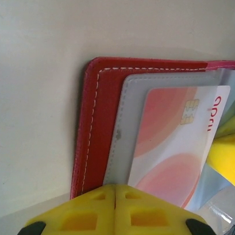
To center the card holder at (x=94, y=124) on the tool axis, the gripper moves 0.3 inches to the left and 1.4 inches up.
